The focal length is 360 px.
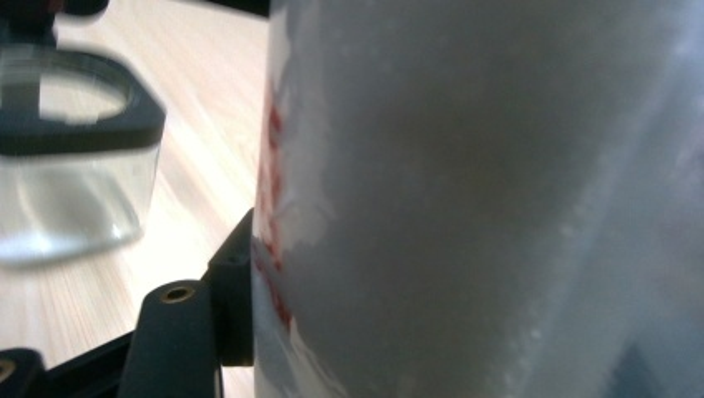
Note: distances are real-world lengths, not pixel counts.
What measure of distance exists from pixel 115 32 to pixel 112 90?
0.291 m

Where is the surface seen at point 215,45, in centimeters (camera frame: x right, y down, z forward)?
(-18.5, -20.8, 48.7)

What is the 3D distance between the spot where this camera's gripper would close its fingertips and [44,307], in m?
0.166

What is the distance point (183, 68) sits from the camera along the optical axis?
0.401 m

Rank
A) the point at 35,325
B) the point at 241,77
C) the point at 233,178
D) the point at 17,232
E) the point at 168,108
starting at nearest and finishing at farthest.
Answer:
1. the point at 35,325
2. the point at 17,232
3. the point at 233,178
4. the point at 168,108
5. the point at 241,77

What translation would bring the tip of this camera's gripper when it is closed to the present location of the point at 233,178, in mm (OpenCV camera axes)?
(-106, -23, 183)

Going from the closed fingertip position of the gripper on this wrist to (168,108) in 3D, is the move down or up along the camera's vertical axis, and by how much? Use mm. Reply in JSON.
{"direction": "up", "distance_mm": 90}

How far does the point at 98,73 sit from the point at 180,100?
0.591 ft

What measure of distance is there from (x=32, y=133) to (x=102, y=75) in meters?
0.060

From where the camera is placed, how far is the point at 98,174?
238 mm

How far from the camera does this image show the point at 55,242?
0.191 m

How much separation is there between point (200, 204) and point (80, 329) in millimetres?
110

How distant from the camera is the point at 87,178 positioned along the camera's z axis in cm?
23.1

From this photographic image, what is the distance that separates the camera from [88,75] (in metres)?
0.177

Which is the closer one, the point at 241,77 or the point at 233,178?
the point at 233,178

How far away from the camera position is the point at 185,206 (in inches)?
9.84

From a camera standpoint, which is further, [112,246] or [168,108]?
[168,108]

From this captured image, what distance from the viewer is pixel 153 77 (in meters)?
0.362

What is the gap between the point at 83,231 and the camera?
7.99 inches

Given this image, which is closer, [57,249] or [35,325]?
[35,325]

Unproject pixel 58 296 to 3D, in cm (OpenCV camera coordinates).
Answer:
(-14.1, 4.7, 17.2)

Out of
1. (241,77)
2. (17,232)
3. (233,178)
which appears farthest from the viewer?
(241,77)

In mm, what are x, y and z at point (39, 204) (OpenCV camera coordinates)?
(-178, 3, 204)

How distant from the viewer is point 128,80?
18.0 cm
